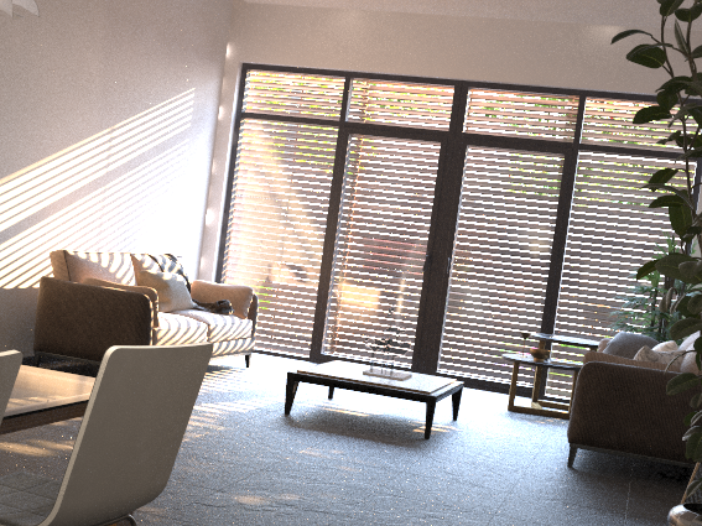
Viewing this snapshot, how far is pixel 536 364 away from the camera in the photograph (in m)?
9.08

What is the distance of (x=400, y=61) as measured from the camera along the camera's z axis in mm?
10658

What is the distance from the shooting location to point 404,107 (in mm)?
10819

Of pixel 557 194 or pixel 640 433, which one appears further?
pixel 557 194

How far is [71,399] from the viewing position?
284 centimetres

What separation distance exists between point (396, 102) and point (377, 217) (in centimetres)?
114

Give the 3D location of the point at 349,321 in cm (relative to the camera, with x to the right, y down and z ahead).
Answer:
(-1, 58, 1092)

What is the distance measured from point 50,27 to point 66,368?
2539 millimetres

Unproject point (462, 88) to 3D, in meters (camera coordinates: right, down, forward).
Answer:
(1.06, -1.67, 10.60)

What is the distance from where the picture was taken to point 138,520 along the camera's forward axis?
4359 millimetres

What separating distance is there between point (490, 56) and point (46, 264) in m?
4.64

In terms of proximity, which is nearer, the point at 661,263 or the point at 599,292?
the point at 661,263

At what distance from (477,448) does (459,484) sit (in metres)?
1.24

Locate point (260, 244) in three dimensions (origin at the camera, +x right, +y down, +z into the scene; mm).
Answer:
(-925, -188, 11187)

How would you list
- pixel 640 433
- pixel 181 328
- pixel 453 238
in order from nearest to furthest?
pixel 640 433 → pixel 181 328 → pixel 453 238

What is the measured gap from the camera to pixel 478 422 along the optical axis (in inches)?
327

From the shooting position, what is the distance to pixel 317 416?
7.58 meters

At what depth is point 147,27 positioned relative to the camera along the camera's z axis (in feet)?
31.0

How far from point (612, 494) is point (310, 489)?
1905 millimetres

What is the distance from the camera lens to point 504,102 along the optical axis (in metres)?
10.6

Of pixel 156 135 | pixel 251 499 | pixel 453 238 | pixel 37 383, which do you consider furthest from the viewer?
pixel 453 238

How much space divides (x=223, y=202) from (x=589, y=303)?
3.77 m
